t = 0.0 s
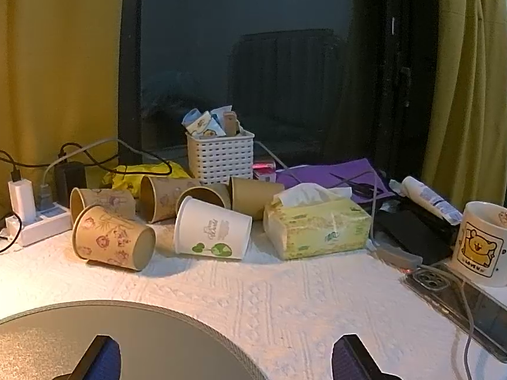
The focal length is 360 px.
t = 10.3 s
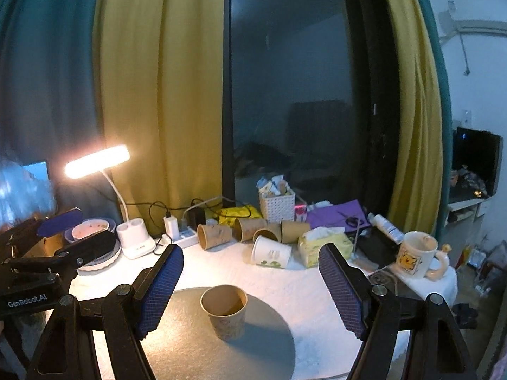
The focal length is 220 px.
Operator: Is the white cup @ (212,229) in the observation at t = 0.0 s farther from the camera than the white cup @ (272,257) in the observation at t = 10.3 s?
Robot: No
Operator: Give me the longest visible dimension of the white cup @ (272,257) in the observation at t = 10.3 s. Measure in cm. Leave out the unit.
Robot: 9.1
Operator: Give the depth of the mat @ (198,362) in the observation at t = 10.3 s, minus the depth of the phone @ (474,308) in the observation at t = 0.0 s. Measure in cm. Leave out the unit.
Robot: -6.8
